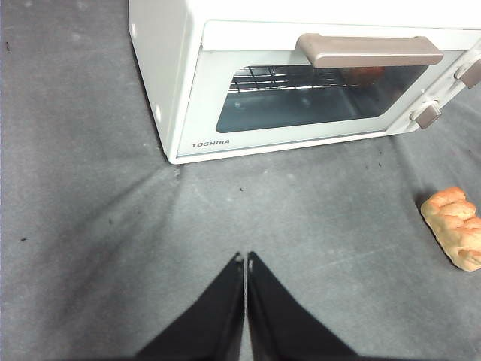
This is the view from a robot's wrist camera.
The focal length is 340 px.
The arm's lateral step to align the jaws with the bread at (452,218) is ten inches to the right.
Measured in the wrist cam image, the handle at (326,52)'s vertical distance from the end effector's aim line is three inches up.
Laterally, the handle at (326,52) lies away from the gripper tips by two inches to the right.
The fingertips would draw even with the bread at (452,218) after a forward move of ten inches.
